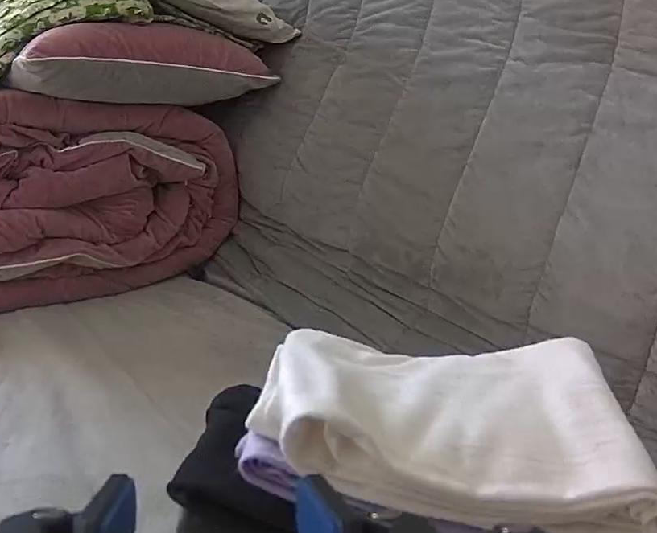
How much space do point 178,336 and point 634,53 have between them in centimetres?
65.2

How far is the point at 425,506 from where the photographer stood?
0.199 metres

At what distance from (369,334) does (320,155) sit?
10.81 inches

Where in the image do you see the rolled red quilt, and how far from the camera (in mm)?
[61,206], 782 mm

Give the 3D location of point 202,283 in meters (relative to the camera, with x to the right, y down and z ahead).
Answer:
(-0.194, 0.025, 0.918)

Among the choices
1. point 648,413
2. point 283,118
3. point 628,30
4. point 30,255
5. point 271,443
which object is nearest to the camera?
point 271,443

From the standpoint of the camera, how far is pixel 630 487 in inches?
7.69

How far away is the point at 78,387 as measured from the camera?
23.17 inches

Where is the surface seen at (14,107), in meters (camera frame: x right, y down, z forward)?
(-0.413, -0.230, 0.720)

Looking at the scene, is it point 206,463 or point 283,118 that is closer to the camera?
point 206,463

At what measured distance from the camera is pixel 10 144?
28.64 inches

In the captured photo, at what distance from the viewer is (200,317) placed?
2.623 ft

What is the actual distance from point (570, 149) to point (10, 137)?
27.50 inches

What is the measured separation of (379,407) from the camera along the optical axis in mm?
225

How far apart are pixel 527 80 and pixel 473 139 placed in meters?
0.102

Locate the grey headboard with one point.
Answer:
(544, 141)

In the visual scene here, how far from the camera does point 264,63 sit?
0.982 metres

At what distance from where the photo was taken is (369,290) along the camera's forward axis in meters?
0.785

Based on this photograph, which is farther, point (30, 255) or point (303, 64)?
point (303, 64)

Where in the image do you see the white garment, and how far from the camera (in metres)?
(456, 431), 0.229 metres
